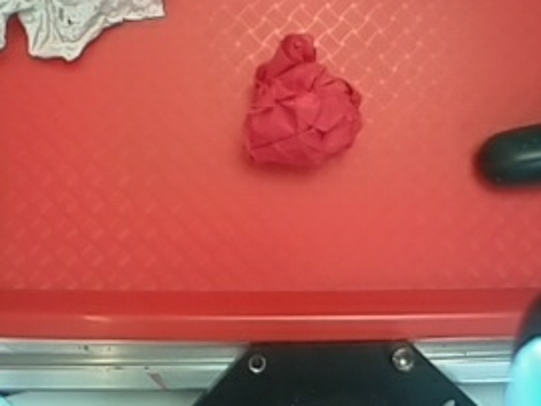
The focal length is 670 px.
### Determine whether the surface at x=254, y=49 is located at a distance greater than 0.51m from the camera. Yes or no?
No.

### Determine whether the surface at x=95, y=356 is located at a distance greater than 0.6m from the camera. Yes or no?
No.

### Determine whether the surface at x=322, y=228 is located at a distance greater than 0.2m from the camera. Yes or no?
Yes.

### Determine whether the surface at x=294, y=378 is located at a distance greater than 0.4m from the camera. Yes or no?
No.

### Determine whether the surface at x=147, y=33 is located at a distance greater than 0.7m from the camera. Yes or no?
No.

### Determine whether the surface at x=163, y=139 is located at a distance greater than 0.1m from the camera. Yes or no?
Yes.

